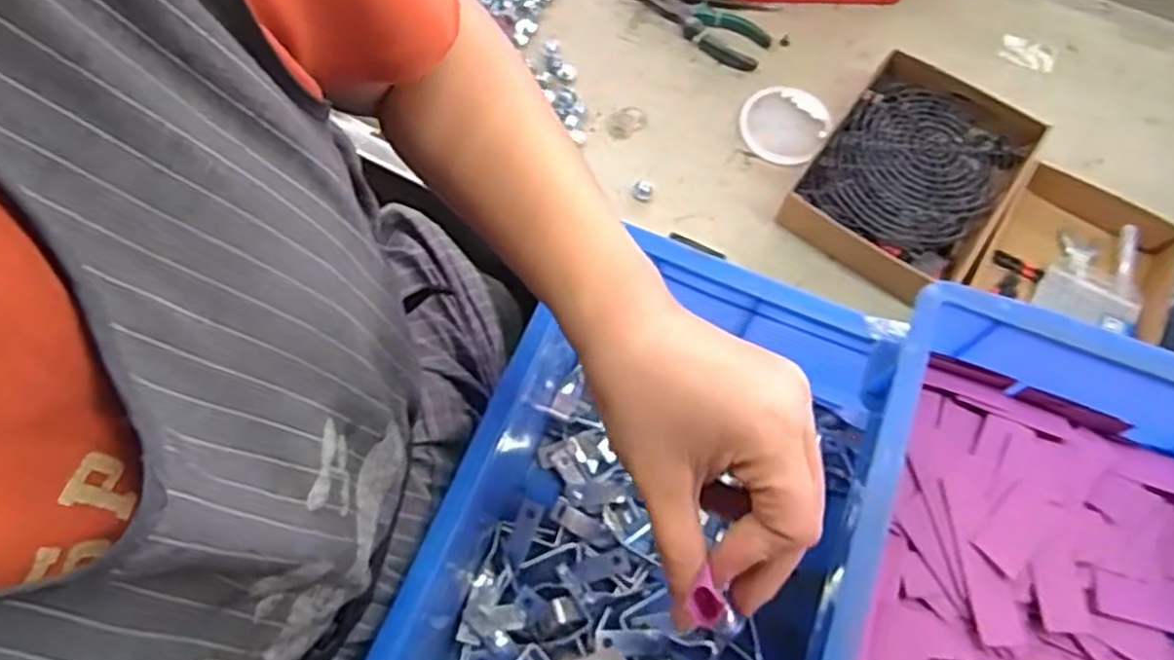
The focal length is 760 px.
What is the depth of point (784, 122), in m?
0.765
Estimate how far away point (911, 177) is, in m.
0.687
